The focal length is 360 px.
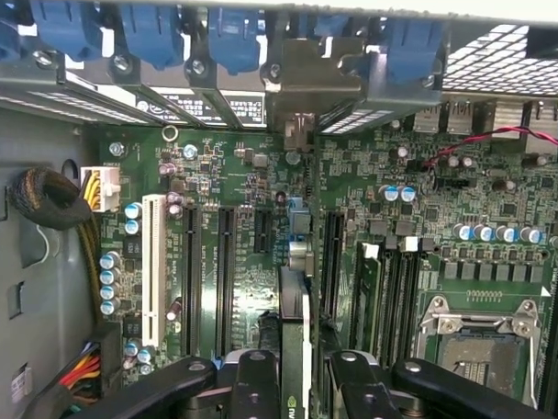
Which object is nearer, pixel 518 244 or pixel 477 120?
pixel 477 120

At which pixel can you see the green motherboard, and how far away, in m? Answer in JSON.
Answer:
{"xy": [394, 163], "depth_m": 0.208}

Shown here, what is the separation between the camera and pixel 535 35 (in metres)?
0.076

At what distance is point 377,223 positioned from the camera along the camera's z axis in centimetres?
20.9

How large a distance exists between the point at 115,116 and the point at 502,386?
0.271 metres

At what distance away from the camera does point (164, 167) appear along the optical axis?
0.665 feet

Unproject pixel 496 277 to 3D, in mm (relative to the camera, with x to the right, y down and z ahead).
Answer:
(129, 40, 213)

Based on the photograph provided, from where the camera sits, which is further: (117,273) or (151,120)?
(117,273)

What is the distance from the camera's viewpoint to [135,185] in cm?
20.4

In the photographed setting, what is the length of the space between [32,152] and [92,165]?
0.147 feet

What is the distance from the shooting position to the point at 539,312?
0.725 feet

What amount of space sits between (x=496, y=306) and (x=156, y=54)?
0.755 ft

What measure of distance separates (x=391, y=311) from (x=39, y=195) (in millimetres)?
192

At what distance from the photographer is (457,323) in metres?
0.218

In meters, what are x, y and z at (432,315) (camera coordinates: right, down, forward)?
(0.093, 0.064, 0.218)

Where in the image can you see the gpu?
(293, 323)

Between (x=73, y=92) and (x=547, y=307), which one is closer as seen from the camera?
(x=73, y=92)

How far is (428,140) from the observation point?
8.08 inches

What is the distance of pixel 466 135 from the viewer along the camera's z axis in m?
0.194
